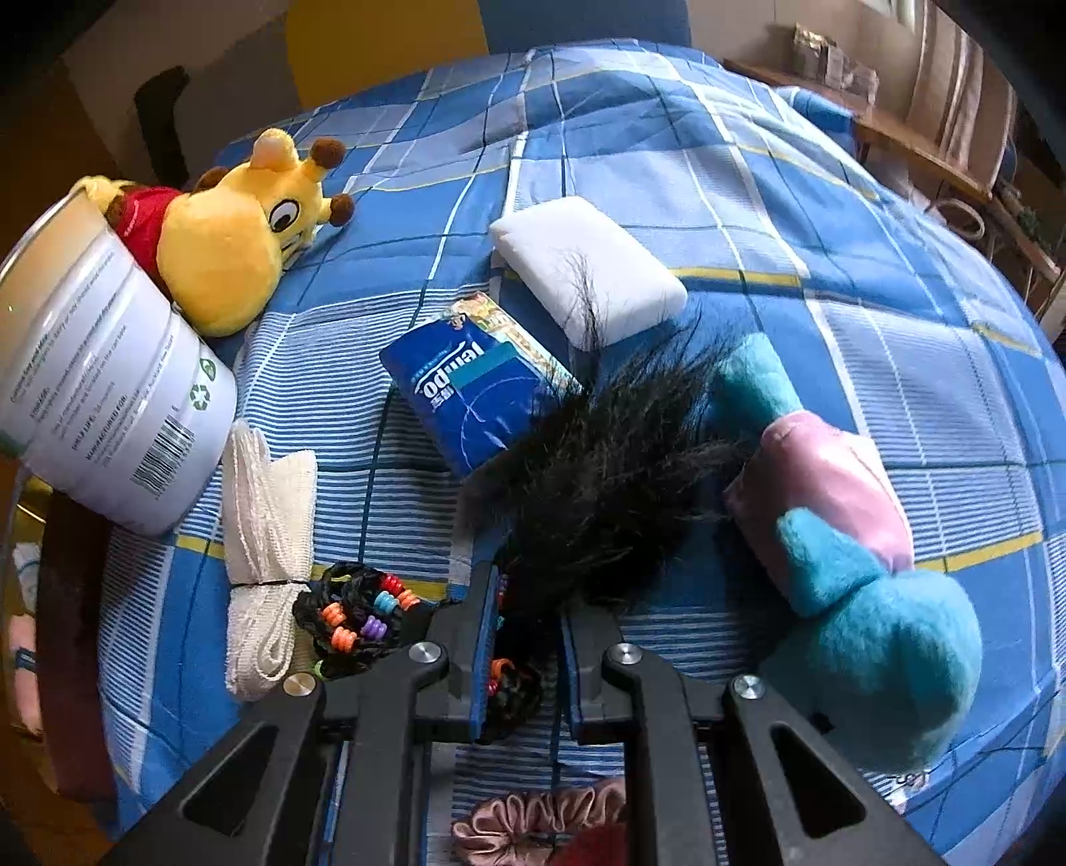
* **the blue Tempo tissue pack at (472, 371) width (real):** 2.0 inches
* **range to the yellow bear plush at (216, 244):** 6.0 inches
* **less depth (the white sponge block at (560, 244) vs the brown scrunchie at (512, 816)):** The brown scrunchie
